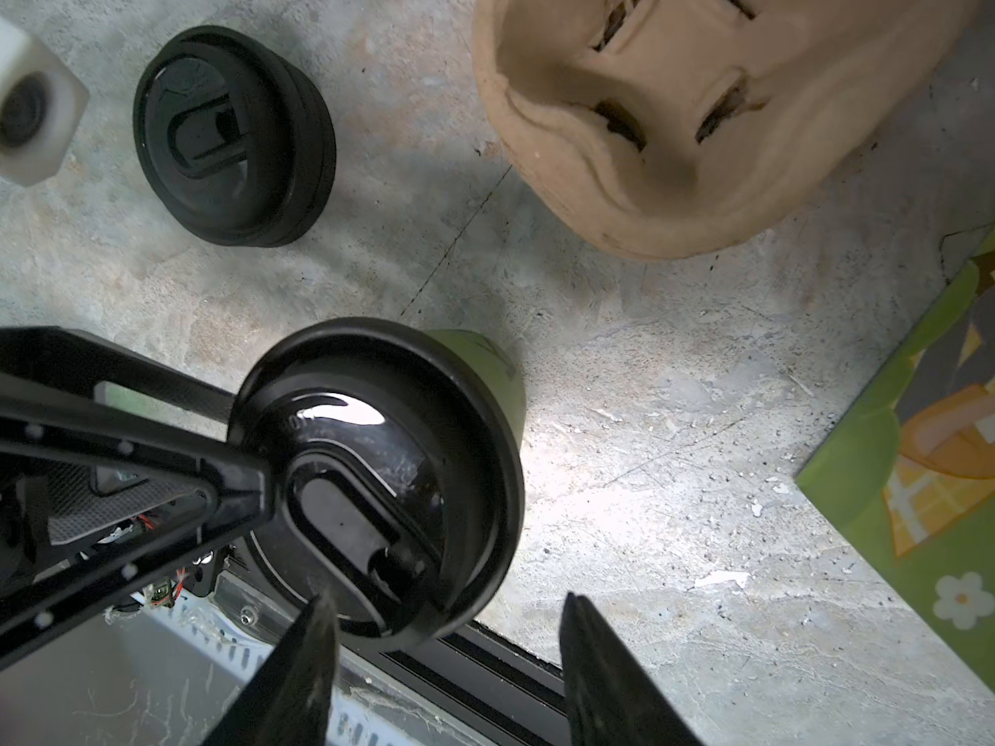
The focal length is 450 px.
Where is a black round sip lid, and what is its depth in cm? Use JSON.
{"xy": [234, 132], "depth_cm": 19.8}
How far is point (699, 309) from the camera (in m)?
0.19
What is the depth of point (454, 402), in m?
0.12
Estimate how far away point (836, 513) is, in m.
0.16
